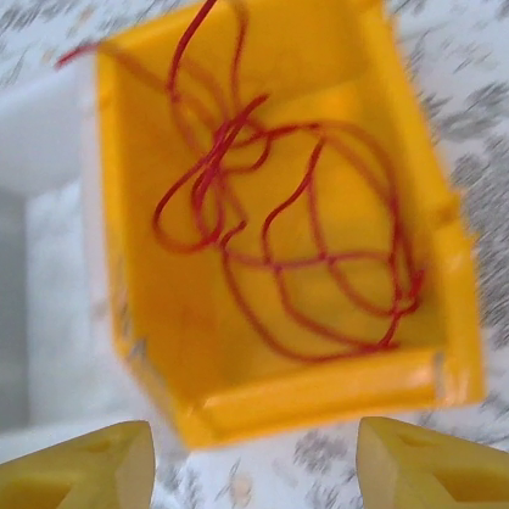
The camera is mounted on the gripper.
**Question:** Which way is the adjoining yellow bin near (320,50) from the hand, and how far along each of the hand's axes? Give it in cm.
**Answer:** 3.4 cm right; 6.7 cm up; 17.5 cm forward.

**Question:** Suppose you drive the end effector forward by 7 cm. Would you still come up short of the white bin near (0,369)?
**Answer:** Yes.

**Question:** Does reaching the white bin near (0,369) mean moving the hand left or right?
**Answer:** Left.

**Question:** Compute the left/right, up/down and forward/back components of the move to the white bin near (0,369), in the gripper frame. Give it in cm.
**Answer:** 13.1 cm left; 8.5 cm down; 13.1 cm forward.

